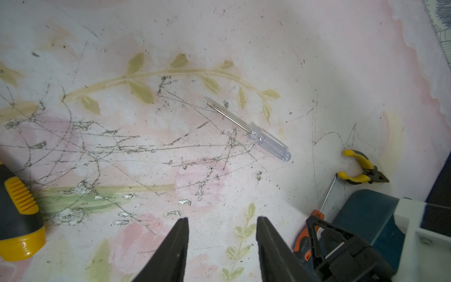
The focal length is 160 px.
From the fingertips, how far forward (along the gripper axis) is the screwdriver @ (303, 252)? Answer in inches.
3.5 in from the fingertips.
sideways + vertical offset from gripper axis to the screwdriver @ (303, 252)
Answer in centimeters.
It's 13.0 cm to the right and 18.3 cm down in the gripper's frame.
